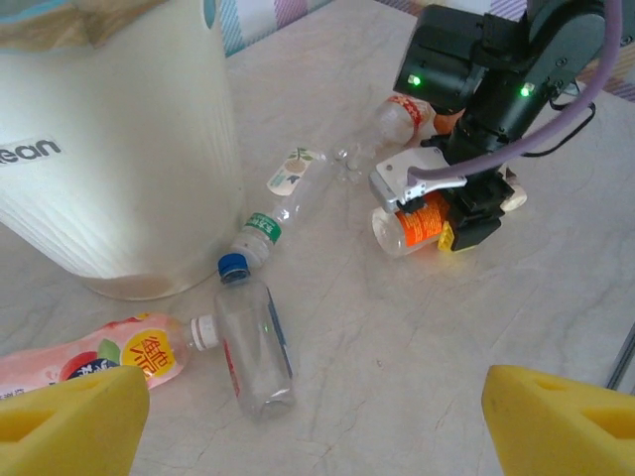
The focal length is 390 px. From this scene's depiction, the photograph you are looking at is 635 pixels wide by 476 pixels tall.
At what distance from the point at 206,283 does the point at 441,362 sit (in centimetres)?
25.8

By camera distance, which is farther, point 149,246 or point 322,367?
point 322,367

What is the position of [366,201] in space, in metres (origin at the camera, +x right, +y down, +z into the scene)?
(0.069, -0.048, 0.495)

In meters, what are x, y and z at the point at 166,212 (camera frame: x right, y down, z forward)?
(-0.120, -0.022, 0.320)

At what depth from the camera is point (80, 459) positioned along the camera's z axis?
0.068m

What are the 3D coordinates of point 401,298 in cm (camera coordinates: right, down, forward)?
(9.6, 6.4, 41.7)

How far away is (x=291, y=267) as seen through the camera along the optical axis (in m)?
0.443

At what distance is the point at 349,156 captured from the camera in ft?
1.575

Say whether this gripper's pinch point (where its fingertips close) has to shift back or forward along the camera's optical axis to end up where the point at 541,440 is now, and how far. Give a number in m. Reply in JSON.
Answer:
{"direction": "back", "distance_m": 0.021}

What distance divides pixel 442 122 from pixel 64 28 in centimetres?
43.6

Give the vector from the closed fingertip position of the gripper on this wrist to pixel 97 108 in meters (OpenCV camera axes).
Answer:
(-0.123, -0.110, 0.127)

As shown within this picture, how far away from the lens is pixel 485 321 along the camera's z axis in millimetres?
399

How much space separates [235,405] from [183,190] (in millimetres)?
201

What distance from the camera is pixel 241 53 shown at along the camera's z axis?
27.66 inches

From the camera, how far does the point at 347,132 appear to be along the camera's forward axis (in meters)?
0.572

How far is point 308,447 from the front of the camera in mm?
338

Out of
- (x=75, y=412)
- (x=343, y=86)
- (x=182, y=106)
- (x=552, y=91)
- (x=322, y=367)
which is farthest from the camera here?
(x=343, y=86)

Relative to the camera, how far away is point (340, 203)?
0.494 meters

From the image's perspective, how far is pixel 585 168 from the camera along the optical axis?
520mm

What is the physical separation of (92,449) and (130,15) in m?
0.208

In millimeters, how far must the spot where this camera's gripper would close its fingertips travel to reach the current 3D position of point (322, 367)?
298

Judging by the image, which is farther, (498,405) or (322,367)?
(322,367)

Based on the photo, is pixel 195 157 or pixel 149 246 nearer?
pixel 195 157

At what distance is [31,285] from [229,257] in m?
0.238

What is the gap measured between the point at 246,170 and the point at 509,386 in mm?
486

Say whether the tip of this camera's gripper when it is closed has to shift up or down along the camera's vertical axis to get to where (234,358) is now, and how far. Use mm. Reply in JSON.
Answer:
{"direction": "down", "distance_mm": 69}

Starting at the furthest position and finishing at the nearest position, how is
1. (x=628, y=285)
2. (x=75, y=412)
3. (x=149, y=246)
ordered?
1. (x=628, y=285)
2. (x=149, y=246)
3. (x=75, y=412)
